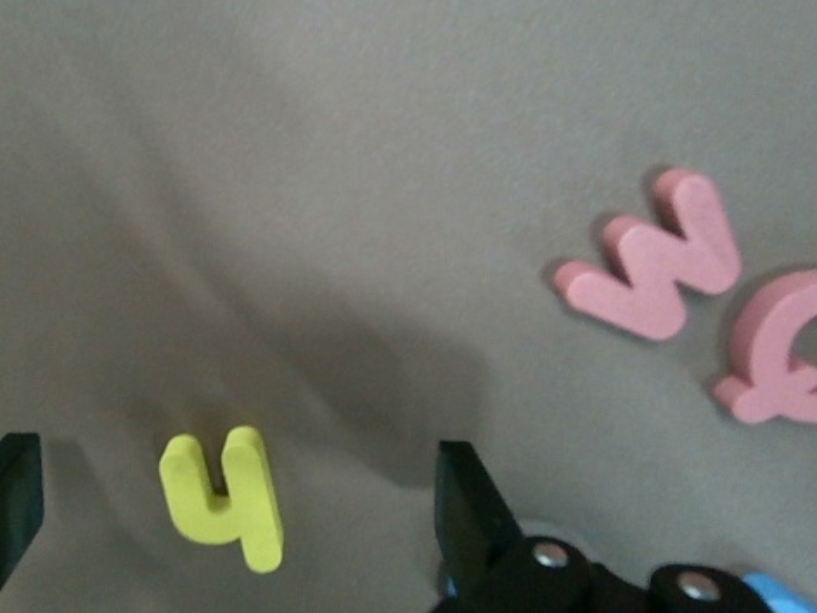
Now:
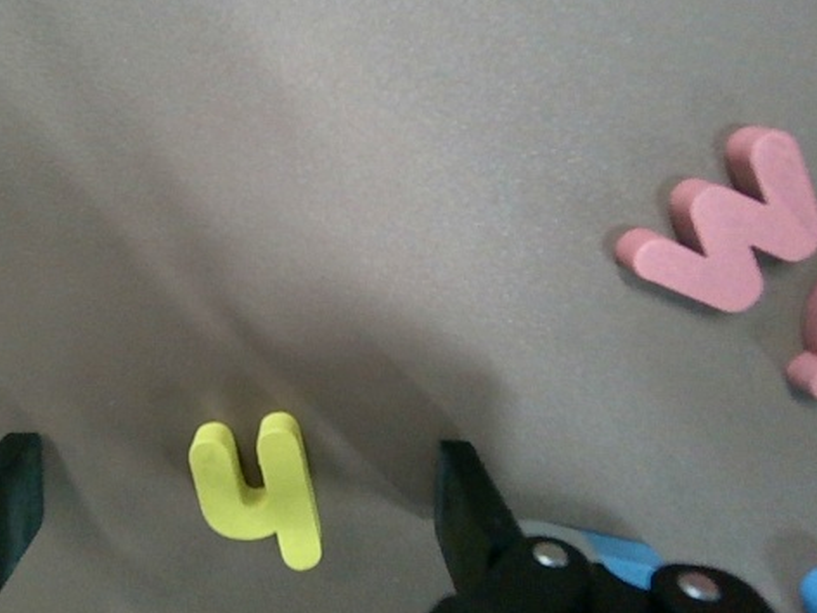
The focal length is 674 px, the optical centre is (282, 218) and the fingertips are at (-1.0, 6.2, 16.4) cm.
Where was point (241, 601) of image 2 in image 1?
[210, 601]
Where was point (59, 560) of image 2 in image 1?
[55, 558]
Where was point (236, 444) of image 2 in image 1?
[204, 455]
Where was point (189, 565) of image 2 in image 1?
[162, 566]
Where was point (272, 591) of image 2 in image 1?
[239, 592]
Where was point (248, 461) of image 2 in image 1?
[214, 471]
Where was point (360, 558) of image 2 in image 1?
[322, 559]
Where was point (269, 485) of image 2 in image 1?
[232, 494]
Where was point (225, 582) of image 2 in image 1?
[197, 583]
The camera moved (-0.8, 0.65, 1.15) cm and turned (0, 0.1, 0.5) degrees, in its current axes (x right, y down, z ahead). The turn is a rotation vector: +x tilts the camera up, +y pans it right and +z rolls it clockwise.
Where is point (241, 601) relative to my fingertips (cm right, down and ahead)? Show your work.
Match in image 1: (210, 601)
Lens distortion: small
Without the rotation = (210, 601) rotated by (0, -0.1, -0.5) degrees = (212, 602)
Parallax in x = 212 - 241 = -29 px
Pixels from centre = 212 - 282 = -70 px
Depth = (focal length × move right - pixels from centre × move ahead) / parallax = (674 × (-0.8) - (-70) × 1.15) / (-29) = (-539.2 - (-80.5)) / (-29) = -458.7 / (-29) = 15.8 cm
Right of the camera = (x - centre x) × depth / focal length = (241 - 282) × 15.8 / 674 = -1.0 cm
Down from the camera = (y - centre y) × depth / focal length = (601 - 218) × 15.8 / 674 = 9.0 cm
Offset = (right, down, depth) - fingertips = (-1.0, 9.0, 15.8) - (-1.0, 6.2, 16.4) = (0.0, 2.8, -0.6) cm
Between the fingers? no
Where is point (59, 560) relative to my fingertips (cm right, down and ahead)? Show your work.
Match in image 1: (55, 558)
Lens distortion: small, but the parallax is too slight for a reliable depth
Depth ≈ 15.2 cm
Right of the camera = (x - centre x) × depth / focal length = (59 - 282) × 15.2 / 674 = -5.0 cm
Down from the camera = (y - centre y) × depth / focal length = (560 - 218) × 15.2 / 674 = 7.7 cm
Offset = (right, down, depth) - fingertips = (-5.0, 7.7, 15.2) - (-1.0, 6.2, 16.4) = (-4.0, 1.5, -1.2) cm
Between the fingers? maybe
